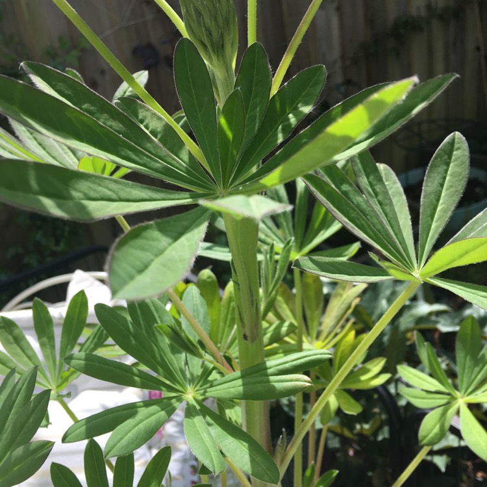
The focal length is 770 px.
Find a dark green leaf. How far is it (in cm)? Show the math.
Position in the image: (197, 100)
Edges: (182, 39), (219, 185)
Size in pixels = √((219 − 182)² + (185 − 39)²) = 151 px
Physical size ≈ 6.8 cm
Depth = focal length × physical size / size in pixels = 770 × 6.8 / 151 = 34.7 cm
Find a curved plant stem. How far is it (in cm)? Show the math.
Position in the image: (345, 372)
Edges: (279, 469), (415, 280)
Size in pixels = √((415 − 279)² + (469 − 280)²) = 233 px
Physical size ≈ 11.2 cm
Depth = focal length × physical size / size in pixels = 770 × 11.2 / 233 = 37.0 cm
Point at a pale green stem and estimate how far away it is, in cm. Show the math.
Position in the image: (249, 319)
Edges: (241, 219), (262, 484)
Size in pixels = √((262 − 241)² + (484 − 219)²) = 266 px
Physical size ≈ 12.4 cm
Depth = focal length × physical size / size in pixels = 770 × 12.4 / 266 = 35.9 cm
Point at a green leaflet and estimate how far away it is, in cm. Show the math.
Position in the image: (330, 139)
Edges: (249, 192), (415, 82)
Size in pixels = √((415 − 249)² + (192 − 82)²) = 199 px
Physical size ≈ 6.6 cm
Depth = focal length × physical size / size in pixels = 770 × 6.6 / 199 = 25.5 cm
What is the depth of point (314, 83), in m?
0.342
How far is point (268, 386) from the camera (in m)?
0.356
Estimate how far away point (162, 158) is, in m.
0.333
